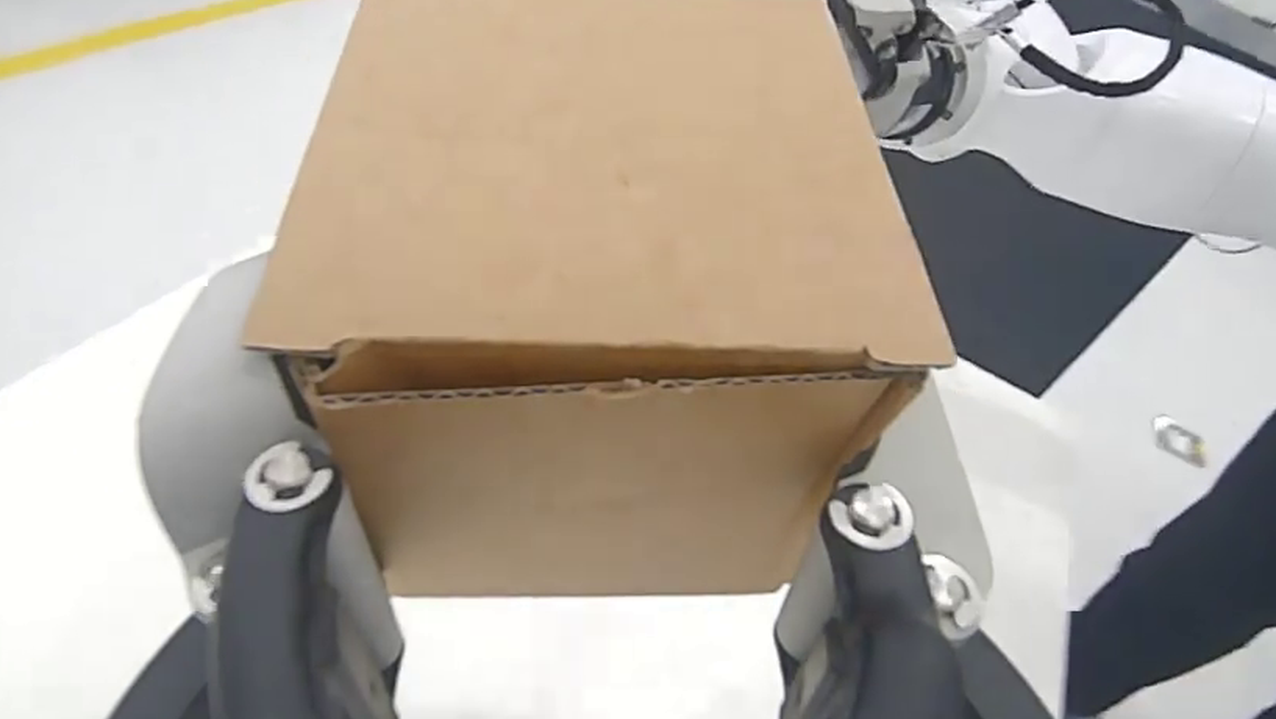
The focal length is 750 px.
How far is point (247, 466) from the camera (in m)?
0.091
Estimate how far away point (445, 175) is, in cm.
10.3
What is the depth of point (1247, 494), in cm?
76.4
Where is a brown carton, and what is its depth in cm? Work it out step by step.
Location: (597, 291)
Edge pixels: (261, 288), (930, 288)
Size in pixels = 930 - 261 = 669 px
Physical size ≈ 8.4 cm
Distance from the camera = focal length · physical size / size in pixels = 750 · 8.4 / 669 = 9.4 cm
